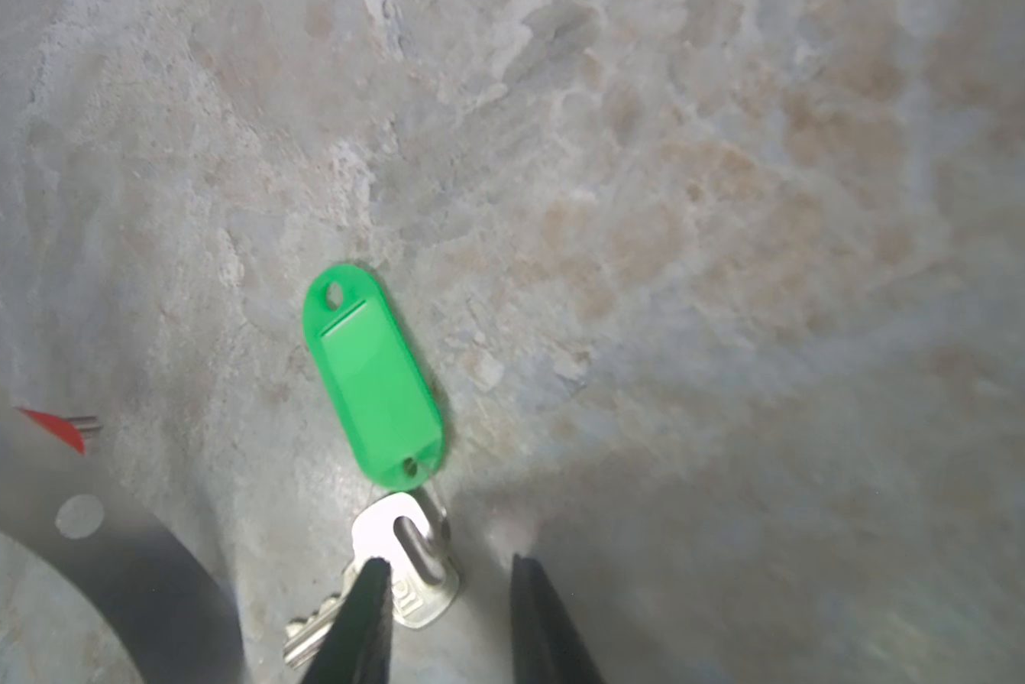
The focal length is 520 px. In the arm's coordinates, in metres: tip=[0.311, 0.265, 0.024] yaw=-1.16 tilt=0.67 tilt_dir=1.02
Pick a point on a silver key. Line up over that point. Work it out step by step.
Silver key: pixel (400, 533)
Going straight down, the gripper lands at: (465, 563)
Error right in the picture ≈ -0.014 m
Error up in the picture ≈ 0.003 m
Picture right, in the arm's axes = (cos(yaw), sin(yaw)) = (cos(-1.16), sin(-1.16)) = (0.399, -0.917)
Picture up, in the arm's axes = (-sin(yaw), cos(yaw)) = (0.917, 0.399)
Move = error right * picture right + error up * picture up = -0.014 * (0.399, -0.917) + 0.003 * (0.917, 0.399) = (-0.003, 0.014) m
Target = tip + move = (0.311, 0.265) + (-0.003, 0.014) = (0.308, 0.279) m
Length of the move = sqrt((-0.003)^2 + 0.014^2) = 0.014 m
Lined up to begin with (within 0.02 m)? 0.014 < 0.02, so yes
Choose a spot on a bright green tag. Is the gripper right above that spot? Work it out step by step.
Bright green tag: pixel (354, 339)
Going straight down, the gripper lands at: (465, 563)
Error right in the picture ≈ -0.024 m
Error up in the picture ≈ 0.042 m
Picture right, in the arm's axes = (cos(yaw), sin(yaw)) = (cos(-1.16), sin(-1.16)) = (0.399, -0.917)
Picture up, in the arm's axes = (-sin(yaw), cos(yaw)) = (0.917, 0.399)
Move = error right * picture right + error up * picture up = -0.024 * (0.399, -0.917) + 0.042 * (0.917, 0.399) = (0.029, 0.039) m
Target = tip + move = (0.311, 0.265) + (0.029, 0.039) = (0.340, 0.304) m
Length of the move = sqrt(0.029^2 + 0.039^2) = 0.049 m
Lined up (within 0.02 m)? 0.049 >= 0.02, so no
